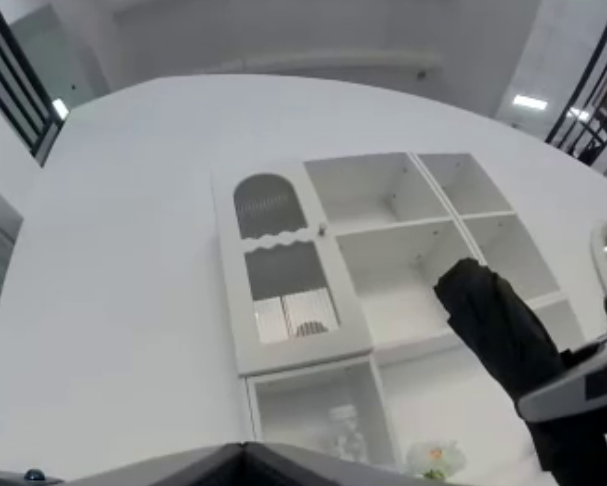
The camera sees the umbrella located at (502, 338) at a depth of 210 millimeters.
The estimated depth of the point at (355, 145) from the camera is 1422 millimeters.
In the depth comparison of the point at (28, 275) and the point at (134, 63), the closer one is the point at (28, 275).
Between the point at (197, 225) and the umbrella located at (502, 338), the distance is 1042 millimeters.
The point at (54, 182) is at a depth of 1307 millimeters.
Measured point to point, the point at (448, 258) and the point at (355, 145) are 774 millimeters apart.
